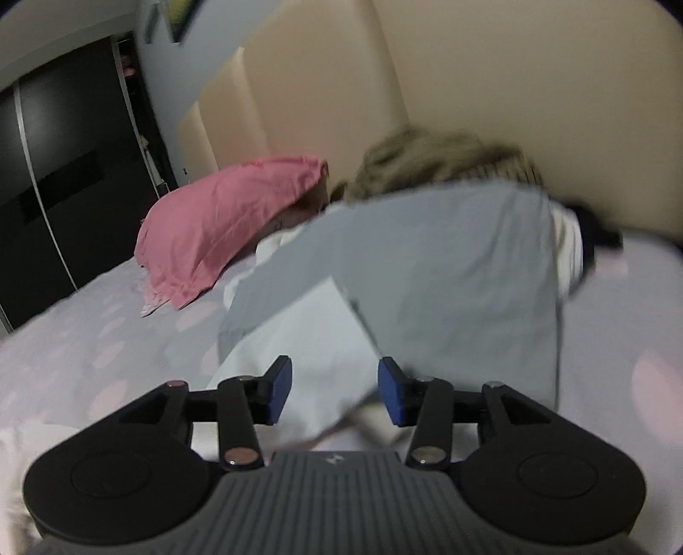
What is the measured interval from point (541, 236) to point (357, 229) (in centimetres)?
16.8

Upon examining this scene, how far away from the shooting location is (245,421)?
0.07 metres

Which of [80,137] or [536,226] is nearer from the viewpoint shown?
[536,226]

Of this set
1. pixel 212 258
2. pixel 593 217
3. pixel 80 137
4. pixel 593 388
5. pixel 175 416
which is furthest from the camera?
pixel 80 137

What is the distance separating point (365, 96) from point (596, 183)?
406 millimetres

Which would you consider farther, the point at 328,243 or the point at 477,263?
the point at 328,243

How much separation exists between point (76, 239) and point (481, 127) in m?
2.46

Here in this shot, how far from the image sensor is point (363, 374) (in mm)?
187

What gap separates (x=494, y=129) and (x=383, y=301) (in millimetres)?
321

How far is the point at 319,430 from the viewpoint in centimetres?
18.7

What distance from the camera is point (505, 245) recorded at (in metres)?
0.23

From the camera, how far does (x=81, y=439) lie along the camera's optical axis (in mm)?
49

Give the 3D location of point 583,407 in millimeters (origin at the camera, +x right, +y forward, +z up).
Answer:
(152, 143, -73)

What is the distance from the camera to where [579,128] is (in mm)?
268

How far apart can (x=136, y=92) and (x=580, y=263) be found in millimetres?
2759

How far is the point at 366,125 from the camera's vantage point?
0.53 m

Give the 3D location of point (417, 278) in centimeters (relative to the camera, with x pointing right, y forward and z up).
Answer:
(6.0, 23.1, 0.7)

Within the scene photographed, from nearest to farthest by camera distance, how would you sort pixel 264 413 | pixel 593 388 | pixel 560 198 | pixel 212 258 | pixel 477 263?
1. pixel 264 413
2. pixel 593 388
3. pixel 477 263
4. pixel 560 198
5. pixel 212 258

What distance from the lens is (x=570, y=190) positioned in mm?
316

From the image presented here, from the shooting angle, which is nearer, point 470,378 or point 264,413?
point 264,413

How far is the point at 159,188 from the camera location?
2067mm

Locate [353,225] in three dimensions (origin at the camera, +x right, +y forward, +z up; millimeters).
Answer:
(17, 309, 61)

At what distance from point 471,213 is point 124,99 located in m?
2.63
